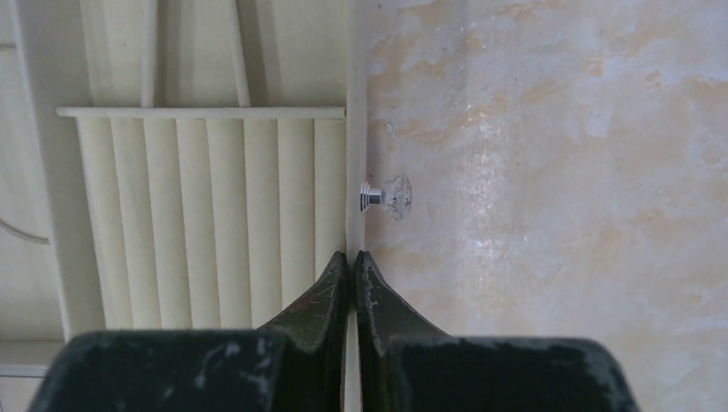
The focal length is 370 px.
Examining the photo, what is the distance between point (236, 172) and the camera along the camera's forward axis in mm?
184

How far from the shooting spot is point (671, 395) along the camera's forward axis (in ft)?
0.713

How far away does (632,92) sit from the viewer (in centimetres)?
18.1

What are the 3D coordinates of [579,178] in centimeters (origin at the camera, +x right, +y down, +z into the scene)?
(11.3, -1.6, 19.3)

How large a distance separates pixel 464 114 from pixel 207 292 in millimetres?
165

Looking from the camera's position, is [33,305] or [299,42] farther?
[33,305]

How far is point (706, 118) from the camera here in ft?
0.593

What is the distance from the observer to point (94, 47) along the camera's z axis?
0.625ft

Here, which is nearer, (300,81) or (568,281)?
(300,81)

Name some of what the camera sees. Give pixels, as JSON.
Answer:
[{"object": "glass knob", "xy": [388, 196]}]

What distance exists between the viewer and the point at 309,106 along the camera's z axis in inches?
7.21

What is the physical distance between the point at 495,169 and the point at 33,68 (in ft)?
0.781

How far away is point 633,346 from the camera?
21.2 centimetres

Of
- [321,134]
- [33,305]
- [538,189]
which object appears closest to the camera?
[321,134]

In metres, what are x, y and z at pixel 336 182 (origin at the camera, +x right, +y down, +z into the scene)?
(-0.014, -0.013, 0.179)

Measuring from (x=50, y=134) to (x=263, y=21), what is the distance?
124mm

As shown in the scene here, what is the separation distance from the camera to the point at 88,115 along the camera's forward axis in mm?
187

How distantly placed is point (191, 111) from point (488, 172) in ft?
0.500
